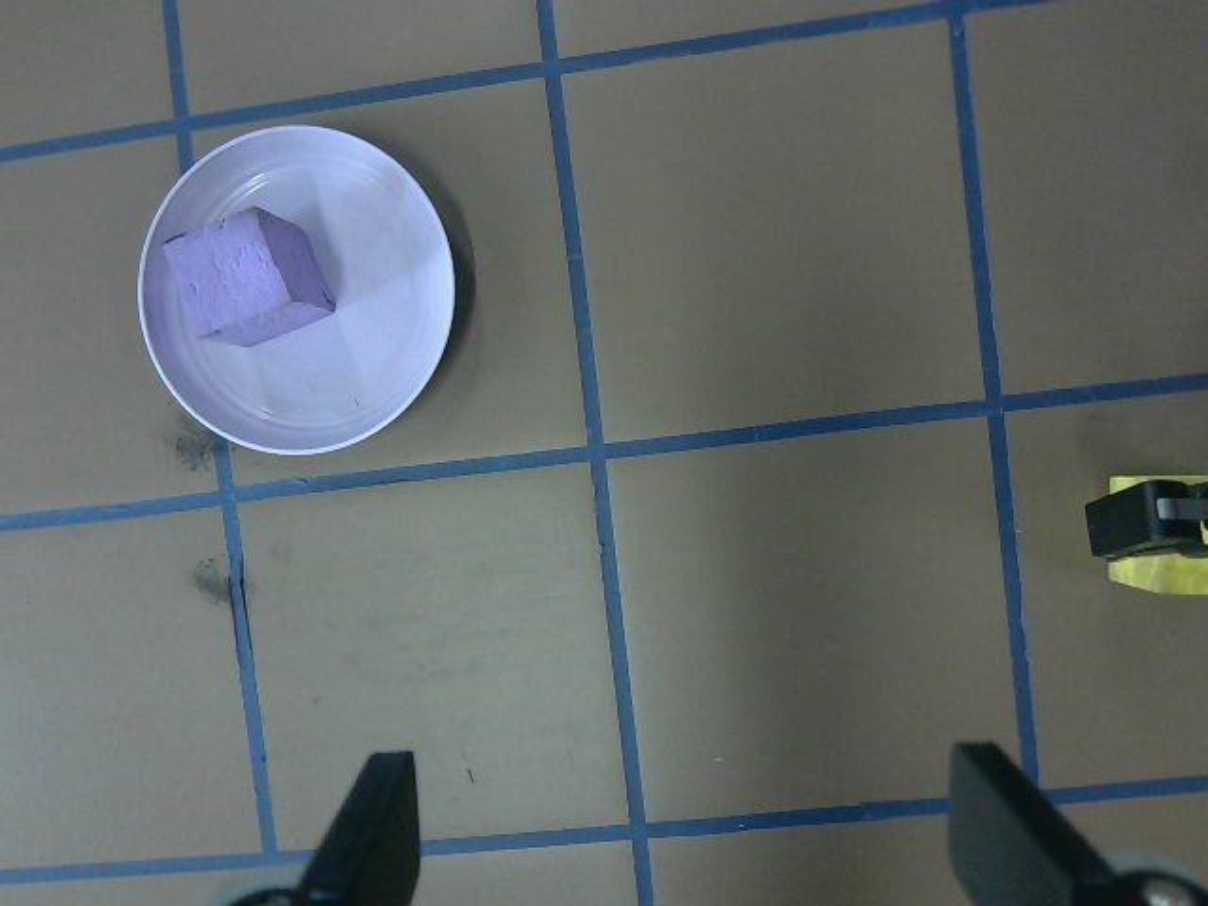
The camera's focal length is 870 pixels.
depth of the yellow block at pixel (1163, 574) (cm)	46
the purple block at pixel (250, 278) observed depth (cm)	49
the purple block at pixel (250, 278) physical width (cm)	8
